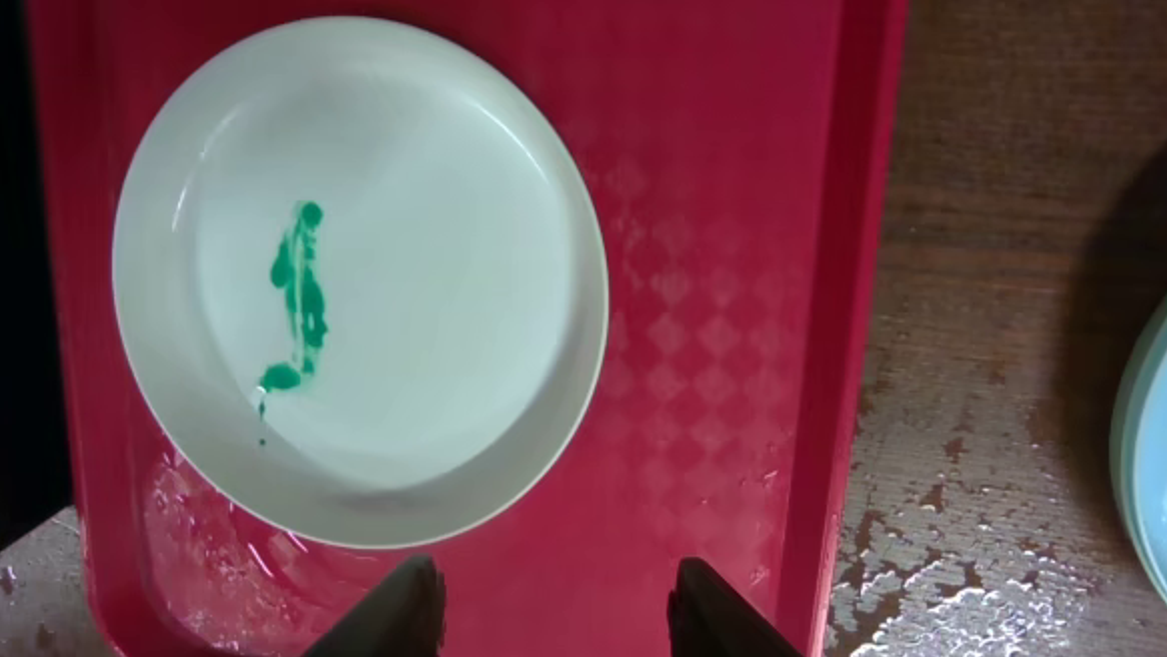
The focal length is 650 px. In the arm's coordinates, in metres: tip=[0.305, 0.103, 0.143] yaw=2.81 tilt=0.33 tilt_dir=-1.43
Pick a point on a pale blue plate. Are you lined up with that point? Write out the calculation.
Pale blue plate: pixel (1165, 463)
Spot straight below the gripper: (614, 390)
Error right in the image ≈ 0.179 m
Error up in the image ≈ -0.018 m
Image right, in the arm's axes = (cos(yaw), sin(yaw)) = (cos(2.81), sin(2.81)) = (-0.946, 0.326)
Image up, in the arm's axes = (-sin(yaw), cos(yaw)) = (-0.326, -0.946)
Move = error right × image right + error up × image up = 0.179 × (-0.946, 0.326) + (-0.018) × (-0.326, -0.946) = (-0.163, 0.075) m
Goal = tip + move = (0.305, 0.103) + (-0.163, 0.075) = (0.142, 0.178) m
Distance to move = √((-0.163)² + 0.075²) = 0.179 m
Lined up (within 0.02 m)? 0.179 ≥ 0.02, so no
